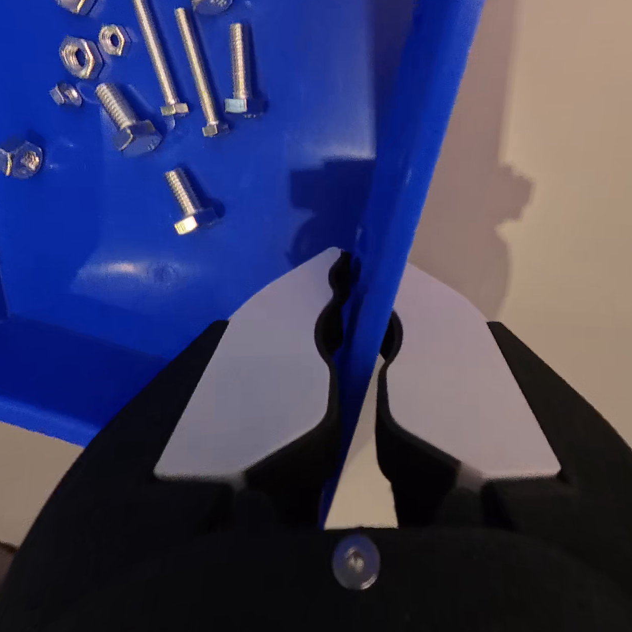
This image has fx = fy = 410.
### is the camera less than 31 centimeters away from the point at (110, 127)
Yep.

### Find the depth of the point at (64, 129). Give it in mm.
187 millimeters.

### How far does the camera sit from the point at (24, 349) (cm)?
23.8 centimeters.

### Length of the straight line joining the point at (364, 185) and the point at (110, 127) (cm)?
11.3 centimeters.

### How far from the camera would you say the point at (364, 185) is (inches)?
6.3 inches.

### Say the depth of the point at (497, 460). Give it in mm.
66 millimeters.

